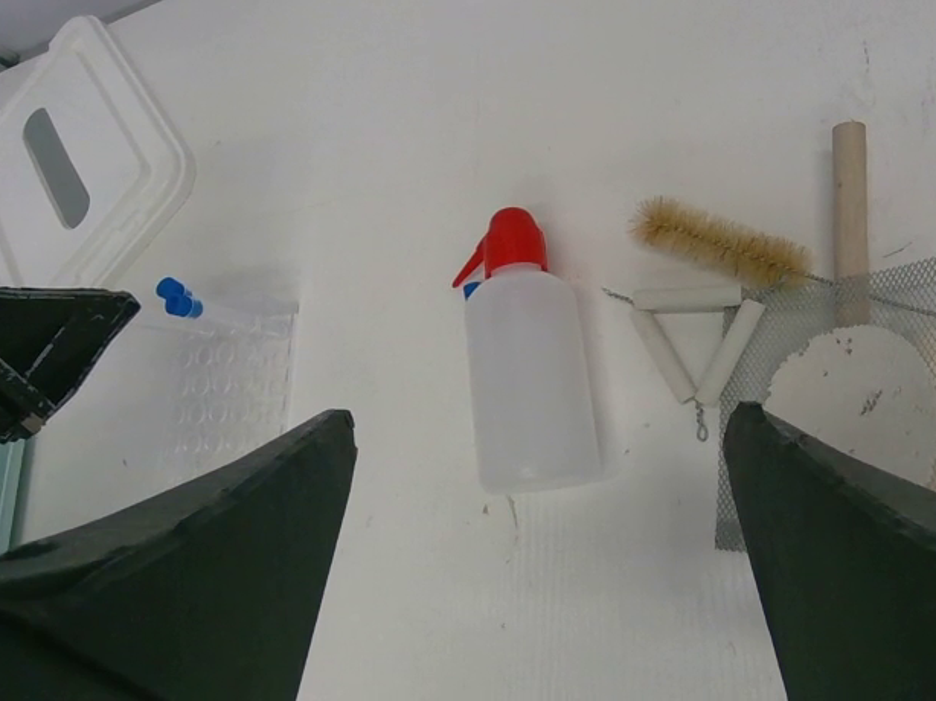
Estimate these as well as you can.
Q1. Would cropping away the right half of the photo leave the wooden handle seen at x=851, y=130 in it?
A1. no

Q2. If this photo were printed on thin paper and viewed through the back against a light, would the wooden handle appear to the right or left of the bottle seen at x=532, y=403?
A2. left

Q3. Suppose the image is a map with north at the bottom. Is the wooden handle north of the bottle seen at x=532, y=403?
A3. no

